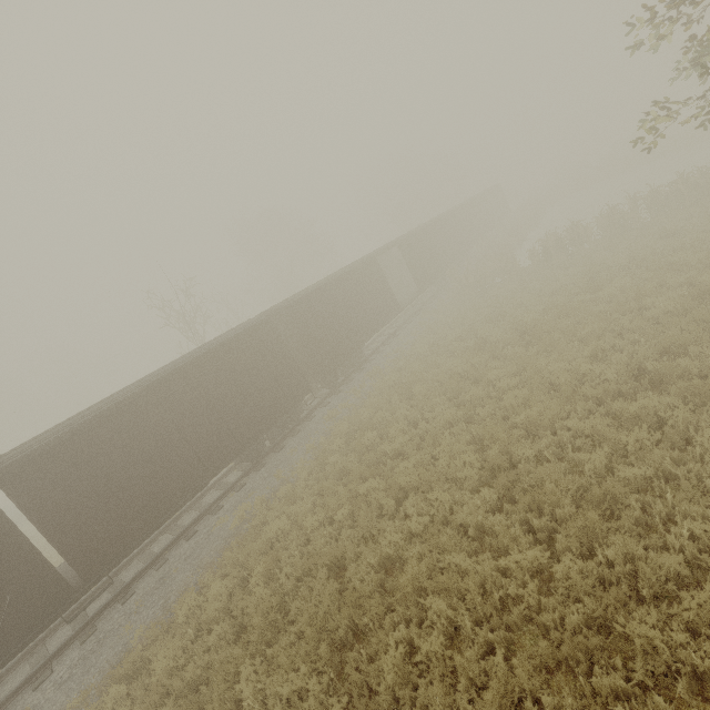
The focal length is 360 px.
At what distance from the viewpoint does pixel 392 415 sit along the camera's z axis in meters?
13.5

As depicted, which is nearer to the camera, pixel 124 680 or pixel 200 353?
pixel 124 680

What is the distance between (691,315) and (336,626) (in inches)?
421

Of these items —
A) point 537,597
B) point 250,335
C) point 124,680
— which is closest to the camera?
point 537,597

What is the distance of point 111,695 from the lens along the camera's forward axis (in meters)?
7.05

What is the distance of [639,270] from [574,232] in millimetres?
8558

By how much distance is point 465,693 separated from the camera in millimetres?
4473

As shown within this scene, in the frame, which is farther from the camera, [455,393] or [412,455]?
[455,393]

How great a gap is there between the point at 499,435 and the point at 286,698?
20.6 feet

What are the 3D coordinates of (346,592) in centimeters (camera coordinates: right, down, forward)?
(-15, 427, 636)

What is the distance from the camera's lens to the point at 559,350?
11.2m

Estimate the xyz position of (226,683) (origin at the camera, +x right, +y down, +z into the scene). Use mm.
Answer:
(-2222, 5704, 6156)

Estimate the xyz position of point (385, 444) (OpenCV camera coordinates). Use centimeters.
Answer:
(92, 269, 1069)

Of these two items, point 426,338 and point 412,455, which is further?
point 426,338

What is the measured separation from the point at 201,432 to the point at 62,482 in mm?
3632

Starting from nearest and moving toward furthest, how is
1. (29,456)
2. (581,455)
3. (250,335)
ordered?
(581,455) < (29,456) < (250,335)

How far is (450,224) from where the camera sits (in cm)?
2931

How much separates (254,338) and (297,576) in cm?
849

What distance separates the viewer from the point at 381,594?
6.78 metres

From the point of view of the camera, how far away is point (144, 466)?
10.3 m

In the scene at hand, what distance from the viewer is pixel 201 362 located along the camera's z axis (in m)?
12.2

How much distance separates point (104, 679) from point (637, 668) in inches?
405
